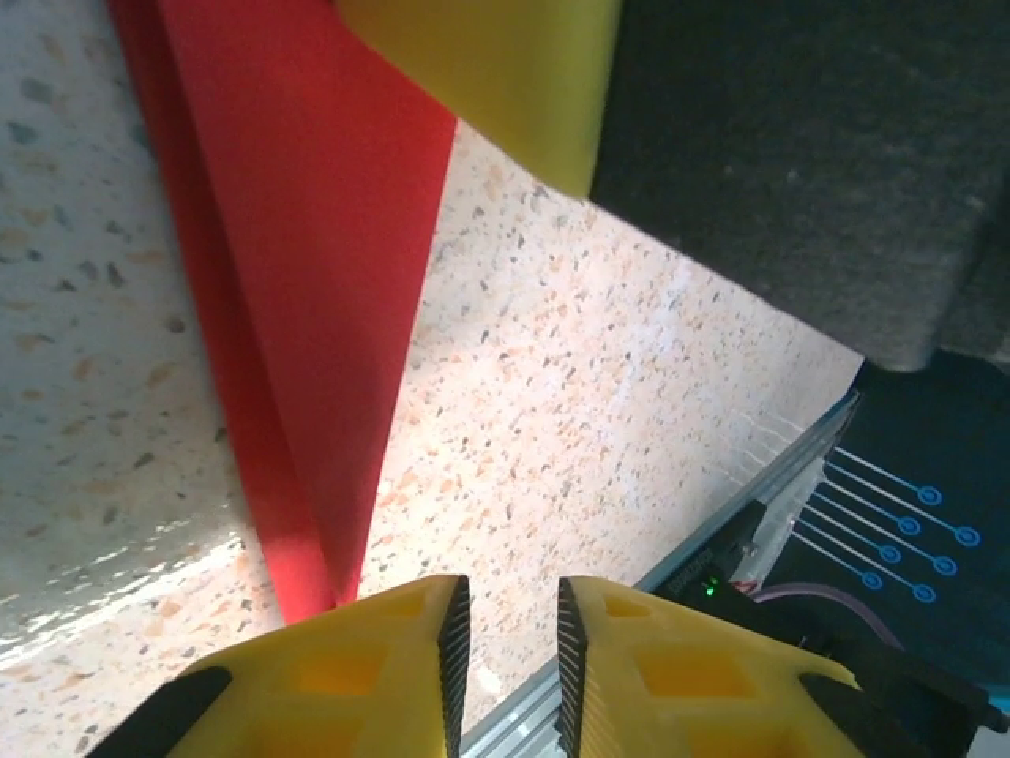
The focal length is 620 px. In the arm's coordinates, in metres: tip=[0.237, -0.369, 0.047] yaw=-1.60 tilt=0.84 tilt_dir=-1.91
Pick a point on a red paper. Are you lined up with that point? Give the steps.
Red paper: pixel (316, 237)
Spot straight below the gripper: (376, 484)
Gap right in the image: about 0.000 m
Gap up in the image: about 0.049 m
Image right, in the arm's axes = (cos(yaw), sin(yaw)) = (cos(-1.60), sin(-1.60)) = (-0.029, -1.000)
Image up, in the arm's axes = (-sin(yaw), cos(yaw)) = (1.000, -0.029)
Move = gap right * image right + gap up * image up = 0.000 * (-0.029, -1.000) + 0.049 * (1.000, -0.029) = (0.049, -0.001) m
Goal = tip + move = (0.237, -0.369) + (0.049, -0.001) = (0.286, -0.370) m
Distance to move = sqrt(0.049^2 + (-0.001)^2) = 0.049 m
Lined up (within 0.02 m)? 0.049 >= 0.02, so no
